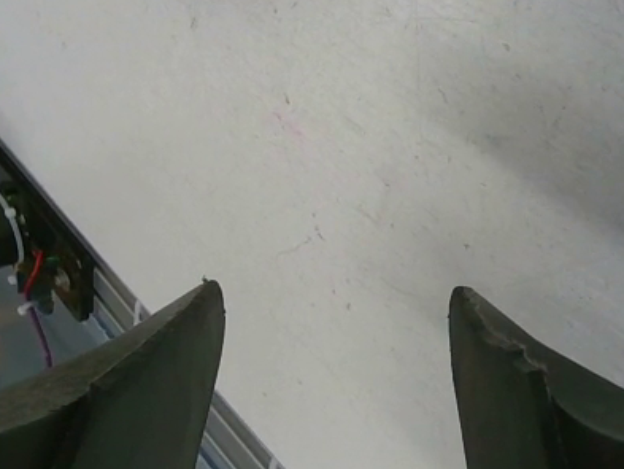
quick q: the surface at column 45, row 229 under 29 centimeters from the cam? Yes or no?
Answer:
No
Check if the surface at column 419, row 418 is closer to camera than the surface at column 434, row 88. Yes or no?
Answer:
No
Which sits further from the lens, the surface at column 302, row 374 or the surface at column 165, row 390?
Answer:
The surface at column 302, row 374
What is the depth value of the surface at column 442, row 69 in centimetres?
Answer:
19.6 centimeters
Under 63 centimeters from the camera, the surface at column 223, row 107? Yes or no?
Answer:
Yes
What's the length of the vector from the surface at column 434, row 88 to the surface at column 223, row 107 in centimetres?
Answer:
12.1 centimeters
